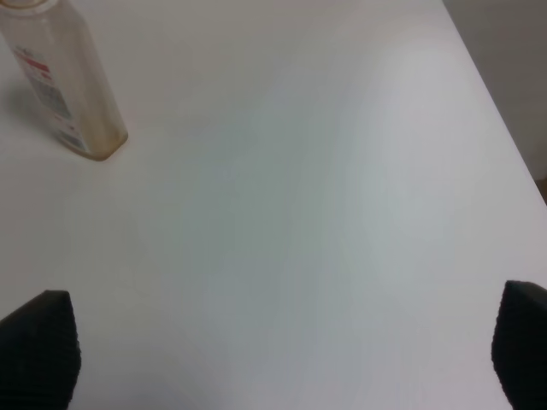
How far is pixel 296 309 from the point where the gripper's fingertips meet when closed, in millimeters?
229

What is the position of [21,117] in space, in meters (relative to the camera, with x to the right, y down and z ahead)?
(-0.218, -0.079, 0.455)

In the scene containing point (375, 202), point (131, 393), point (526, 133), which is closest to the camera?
point (131, 393)

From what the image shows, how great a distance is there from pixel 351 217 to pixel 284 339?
10.9 centimetres

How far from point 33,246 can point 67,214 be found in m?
0.033

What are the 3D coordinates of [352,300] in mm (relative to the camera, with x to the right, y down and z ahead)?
(55, 62, 349)

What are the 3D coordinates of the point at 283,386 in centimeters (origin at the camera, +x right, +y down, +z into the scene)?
(0.7, 10.9, 31.7)

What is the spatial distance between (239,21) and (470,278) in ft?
1.113

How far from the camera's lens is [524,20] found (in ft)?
2.628

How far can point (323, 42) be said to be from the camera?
19.98 inches

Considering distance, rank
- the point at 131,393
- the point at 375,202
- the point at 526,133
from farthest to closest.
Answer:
the point at 526,133 → the point at 375,202 → the point at 131,393

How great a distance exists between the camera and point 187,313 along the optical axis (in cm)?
34.5

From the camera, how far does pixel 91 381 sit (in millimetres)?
320

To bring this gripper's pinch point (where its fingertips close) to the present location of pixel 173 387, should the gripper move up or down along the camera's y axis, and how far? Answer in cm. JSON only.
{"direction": "down", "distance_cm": 7.9}

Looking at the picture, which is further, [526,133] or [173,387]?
[526,133]

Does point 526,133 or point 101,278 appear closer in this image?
point 101,278

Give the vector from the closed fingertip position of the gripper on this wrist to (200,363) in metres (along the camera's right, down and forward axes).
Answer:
(-0.049, 0.067, 0.206)

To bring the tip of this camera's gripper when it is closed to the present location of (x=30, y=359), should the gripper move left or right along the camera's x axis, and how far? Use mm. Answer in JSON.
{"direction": "left", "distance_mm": 50}

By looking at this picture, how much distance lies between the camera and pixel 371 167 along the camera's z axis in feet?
1.364

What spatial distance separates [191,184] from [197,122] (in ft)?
0.225

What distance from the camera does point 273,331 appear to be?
337 millimetres

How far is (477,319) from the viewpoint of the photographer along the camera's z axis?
1.116ft

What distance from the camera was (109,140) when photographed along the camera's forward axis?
41.7cm

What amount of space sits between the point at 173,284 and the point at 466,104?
295 millimetres

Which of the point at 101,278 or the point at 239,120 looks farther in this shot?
the point at 239,120

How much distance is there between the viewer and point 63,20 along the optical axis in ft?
1.079
